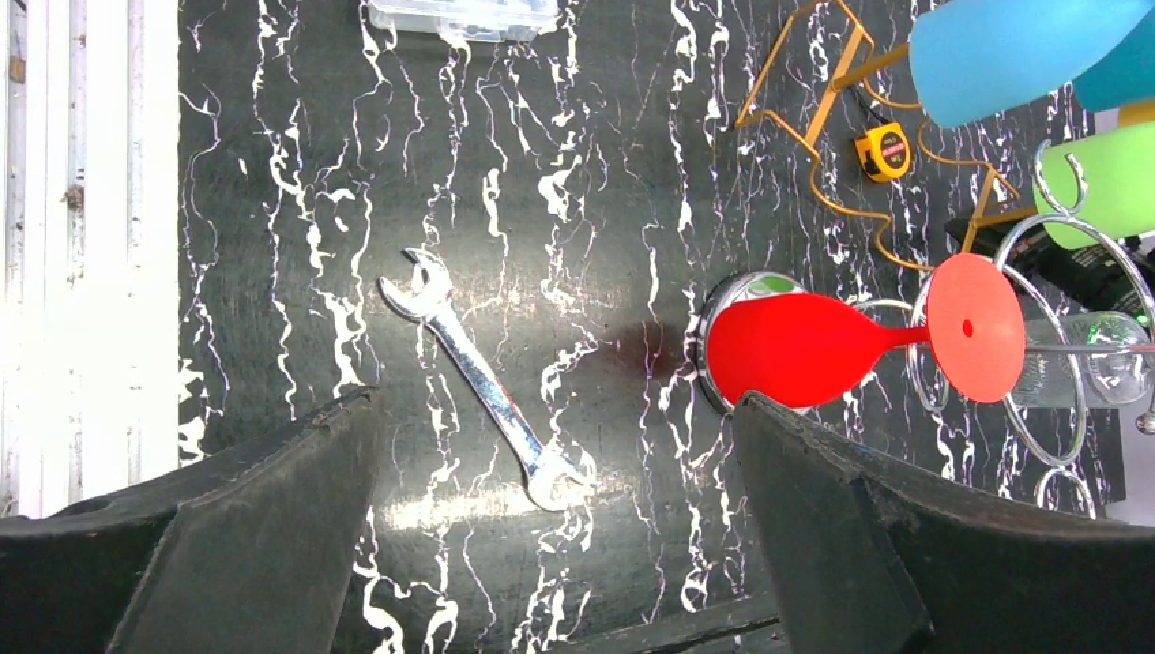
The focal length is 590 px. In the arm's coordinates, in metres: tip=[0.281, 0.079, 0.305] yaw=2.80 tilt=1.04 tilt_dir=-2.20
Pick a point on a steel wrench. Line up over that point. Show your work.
Steel wrench: pixel (426, 307)
Where the gripper would land: (385, 394)
Gap right in the picture ≈ 0.026 m
Gap up in the picture ≈ 0.062 m
Picture right, in the arm's axes = (cos(yaw), sin(yaw)) = (cos(2.80), sin(2.80)) = (-0.942, 0.335)
Picture up, in the arm's axes = (-sin(yaw), cos(yaw)) = (-0.335, -0.942)
Move = gap right * picture right + gap up * picture up = 0.026 * (-0.942, 0.335) + 0.062 * (-0.335, -0.942) = (-0.045, -0.050) m
Goal = tip + move = (0.281, 0.079) + (-0.045, -0.050) = (0.236, 0.029) m
Distance to move = sqrt((-0.045)^2 + (-0.050)^2) = 0.067 m
Lined up before moving (within 0.02 m)? 0.067 >= 0.02, so no
